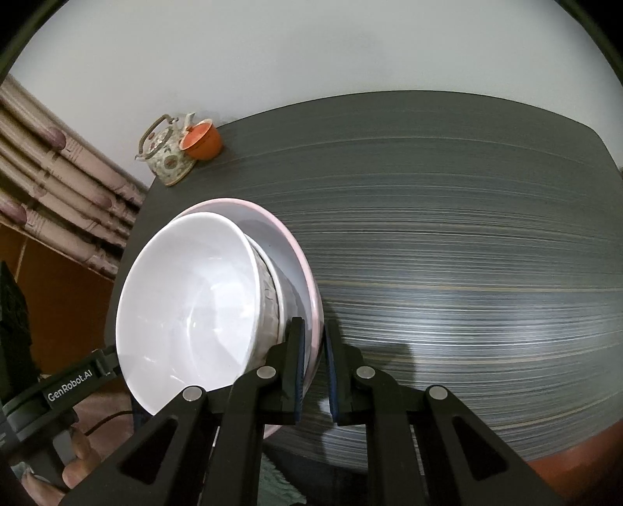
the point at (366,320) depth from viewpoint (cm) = 25
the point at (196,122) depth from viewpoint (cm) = 50
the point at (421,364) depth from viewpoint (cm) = 22
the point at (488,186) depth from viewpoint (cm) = 25
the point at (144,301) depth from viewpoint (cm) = 15
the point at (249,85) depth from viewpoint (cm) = 40
